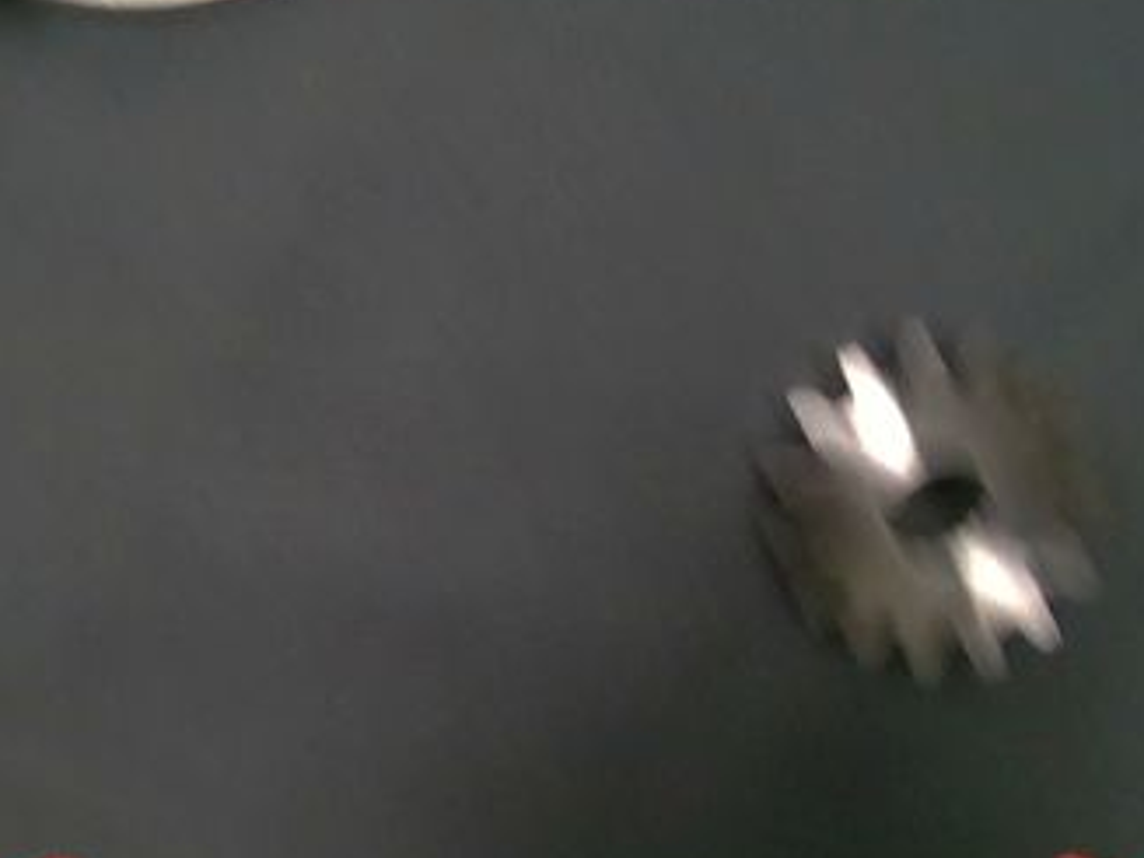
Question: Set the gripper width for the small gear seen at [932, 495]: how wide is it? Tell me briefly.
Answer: 0.052 meters or so.

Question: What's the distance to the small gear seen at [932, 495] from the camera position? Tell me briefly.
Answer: Roughly 0.227 meters.

